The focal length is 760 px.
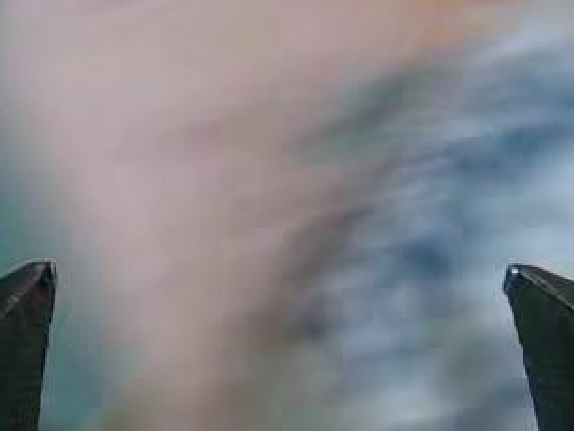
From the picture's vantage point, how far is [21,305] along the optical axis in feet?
0.31

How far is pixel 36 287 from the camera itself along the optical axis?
10.3cm

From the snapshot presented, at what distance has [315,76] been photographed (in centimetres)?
27.9

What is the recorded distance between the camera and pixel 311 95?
280 mm
